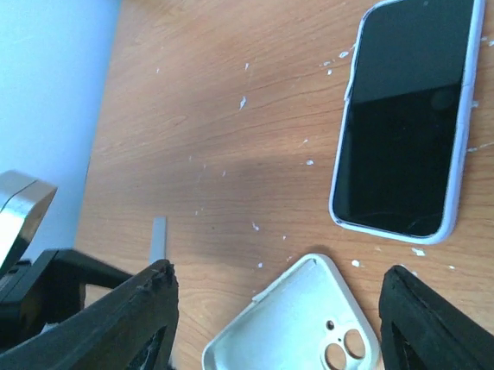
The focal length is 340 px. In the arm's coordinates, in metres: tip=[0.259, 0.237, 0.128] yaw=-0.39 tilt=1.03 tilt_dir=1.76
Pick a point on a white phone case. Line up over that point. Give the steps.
White phone case: pixel (469, 78)
Going straight down, the gripper lands at: (437, 273)
Gap right in the image ≈ 0.036 m
Gap up in the image ≈ 0.097 m
Image right, in the arm's axes = (cos(yaw), sin(yaw)) = (cos(-0.39), sin(-0.39)) = (0.925, -0.380)
Image up, in the arm's axes = (-sin(yaw), cos(yaw)) = (0.380, 0.925)
Move = gap right × image right + gap up × image up = 0.036 × (0.925, -0.380) + 0.097 × (0.380, 0.925) = (0.070, 0.076) m
New position = tip + move = (0.259, 0.237) + (0.070, 0.076) = (0.329, 0.313) m
Distance to move = √(0.070² + 0.076²) = 0.103 m
Already lined up (within 0.02 m)? 0.103 ≥ 0.02, so no
